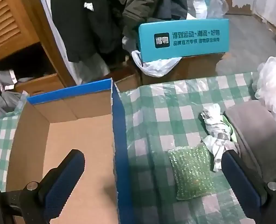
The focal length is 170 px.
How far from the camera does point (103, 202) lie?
288 mm

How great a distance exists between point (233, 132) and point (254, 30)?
1494 mm

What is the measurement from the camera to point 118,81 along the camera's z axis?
75.1 cm

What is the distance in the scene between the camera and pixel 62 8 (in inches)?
17.58

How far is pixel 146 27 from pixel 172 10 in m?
0.125

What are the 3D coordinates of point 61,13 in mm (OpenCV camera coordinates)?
(-276, -335, 458)

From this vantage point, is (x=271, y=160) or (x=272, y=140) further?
(x=272, y=140)

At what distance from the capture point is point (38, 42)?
1.982ft

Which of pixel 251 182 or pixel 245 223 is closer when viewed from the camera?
pixel 251 182

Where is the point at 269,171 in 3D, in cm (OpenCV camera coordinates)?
(22.3, 10.9, 20.6)

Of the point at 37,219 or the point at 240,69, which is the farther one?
the point at 240,69

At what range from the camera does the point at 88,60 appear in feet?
2.541

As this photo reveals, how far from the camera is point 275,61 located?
0.872ft

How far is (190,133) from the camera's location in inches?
13.40

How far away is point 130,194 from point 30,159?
9.20 inches

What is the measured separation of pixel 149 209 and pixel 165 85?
0.282 meters

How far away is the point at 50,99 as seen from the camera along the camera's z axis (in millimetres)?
336
